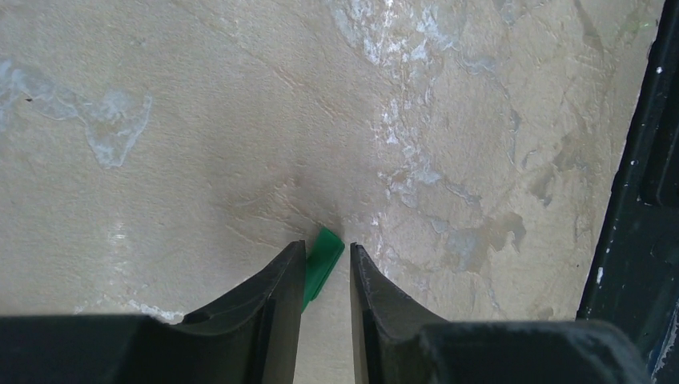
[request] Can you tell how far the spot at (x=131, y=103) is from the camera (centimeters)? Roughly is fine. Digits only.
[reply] 13
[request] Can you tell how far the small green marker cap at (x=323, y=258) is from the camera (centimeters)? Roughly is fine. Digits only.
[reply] 16
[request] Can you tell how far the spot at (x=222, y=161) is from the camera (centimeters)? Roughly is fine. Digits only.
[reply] 14
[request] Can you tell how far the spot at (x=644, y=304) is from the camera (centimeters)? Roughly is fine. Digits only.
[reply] 21
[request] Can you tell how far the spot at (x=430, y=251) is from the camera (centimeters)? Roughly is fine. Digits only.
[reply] 17
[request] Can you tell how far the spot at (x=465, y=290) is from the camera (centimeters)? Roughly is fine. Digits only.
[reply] 18
